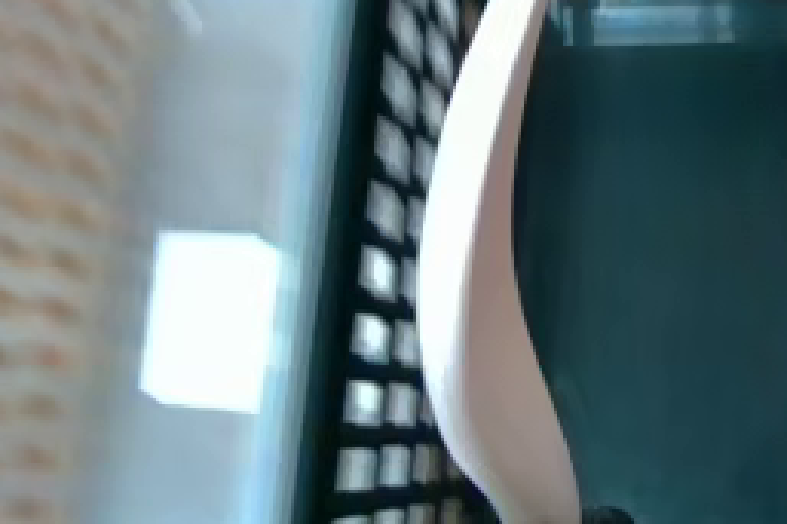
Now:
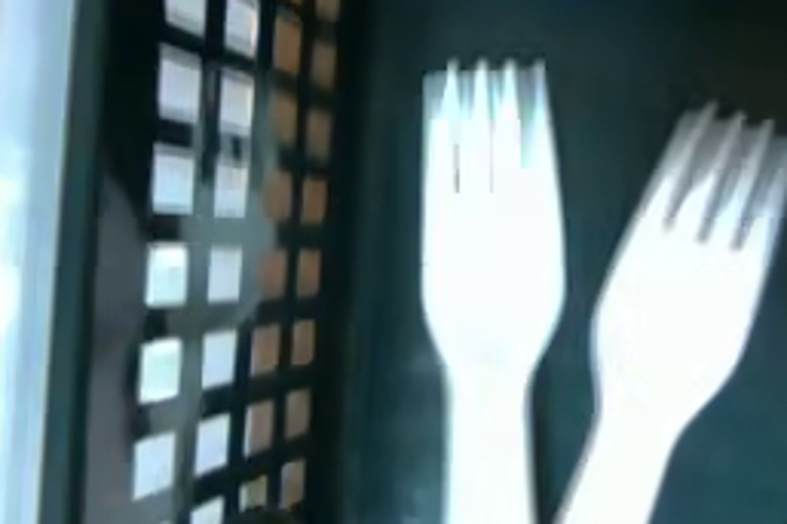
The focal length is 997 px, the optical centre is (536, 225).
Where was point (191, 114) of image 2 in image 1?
[399, 177]
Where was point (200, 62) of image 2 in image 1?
[406, 143]
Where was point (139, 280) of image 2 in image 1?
[362, 285]
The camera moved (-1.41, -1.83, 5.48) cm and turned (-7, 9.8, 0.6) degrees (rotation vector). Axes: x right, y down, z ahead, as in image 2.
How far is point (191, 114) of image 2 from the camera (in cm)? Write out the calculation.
In image 1: (399, 177)
Lens distortion: small
Corrected for the turn = (399, 177) rotated by (7, -9.8, -0.6) degrees = (215, 51)
Parallax in y = 51 - 114 = -63 px
Pixels from centre = 51 - 225 = -174 px
Depth = (focal length × move down - pixels from centre × move ahead) / parallax = (997 × (-1.83) - (-174) × 5.48) / (-63) = (-1824.51 - (-953.52)) / (-63) = -870.99 / (-63) = 13.8 cm
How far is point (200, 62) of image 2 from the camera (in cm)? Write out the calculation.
In image 1: (406, 143)
Lens distortion: small
Corrected for the turn = (406, 143) rotated by (7, -9.8, -0.6) degrees = (221, 15)
Parallax in y = 15 - 62 = -47 px
Pixels from centre = 15 - 225 = -210 px
Depth = (focal length × move down - pixels from centre × move ahead) / parallax = (997 × (-1.83) - (-210) × 5.48) / (-47) = (-1824.51 - (-1150.8)) / (-47) = -673.71 / (-47) = 14.3 cm
